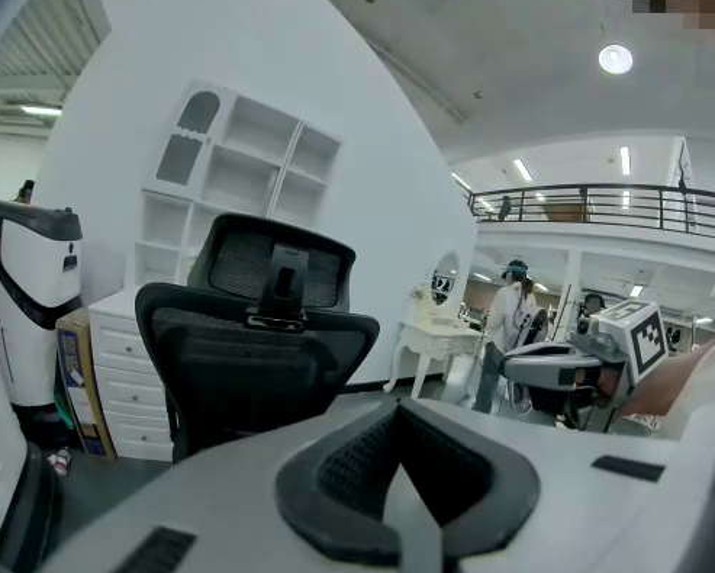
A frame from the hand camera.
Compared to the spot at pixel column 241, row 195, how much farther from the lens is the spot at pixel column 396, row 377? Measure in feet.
2.7 ft.

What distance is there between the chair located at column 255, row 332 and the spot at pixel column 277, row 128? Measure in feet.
4.6 ft.

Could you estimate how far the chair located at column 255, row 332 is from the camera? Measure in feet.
1.3 ft.

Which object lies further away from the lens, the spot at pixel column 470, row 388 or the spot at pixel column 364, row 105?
The spot at pixel column 470, row 388.

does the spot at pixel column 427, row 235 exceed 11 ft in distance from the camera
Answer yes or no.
No.

